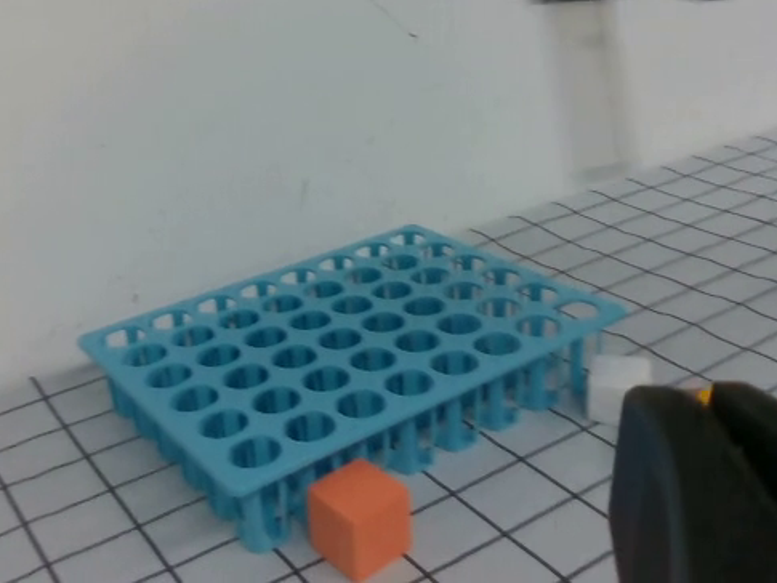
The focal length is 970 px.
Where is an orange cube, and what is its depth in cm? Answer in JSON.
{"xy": [358, 506], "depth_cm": 45.2}
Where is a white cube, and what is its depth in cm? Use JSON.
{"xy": [614, 375], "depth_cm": 56.1}
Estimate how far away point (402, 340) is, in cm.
58.2
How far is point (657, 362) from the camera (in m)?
0.625
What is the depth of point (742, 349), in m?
0.633
